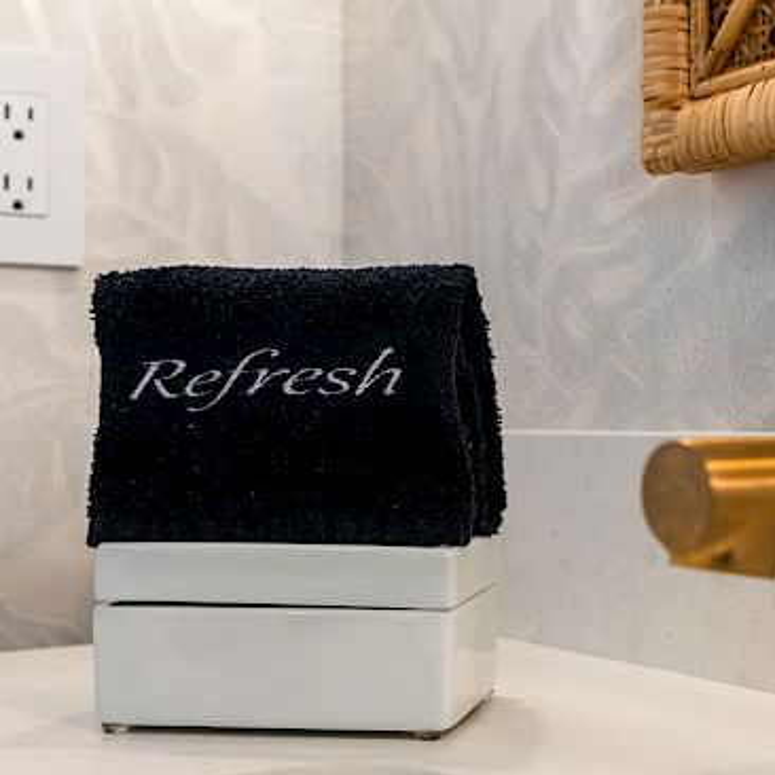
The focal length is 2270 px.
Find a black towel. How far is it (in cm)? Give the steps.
Pixel: (293, 405)
Endpoints: (102, 401), (496, 409)
Size in the image = sqrt((496 - 102)^2 + (409 - 401)^2) = 394 px
Physical size ≈ 13.9 cm
Depth = focal length * physical size / size in the image = 2270 * 13.9 / 394 = 80.1 cm
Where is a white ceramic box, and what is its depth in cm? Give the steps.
Pixel: (295, 634)
Endpoints: (96, 638), (494, 634)
Size in the image = sqrt((494 - 96)^2 + (638 - 634)^2) = 398 px
Physical size ≈ 14.1 cm
Depth = focal length * physical size / size in the image = 2270 * 14.1 / 398 = 80.4 cm
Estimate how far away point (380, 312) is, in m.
0.81
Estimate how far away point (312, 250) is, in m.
1.16
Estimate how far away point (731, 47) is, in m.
0.88
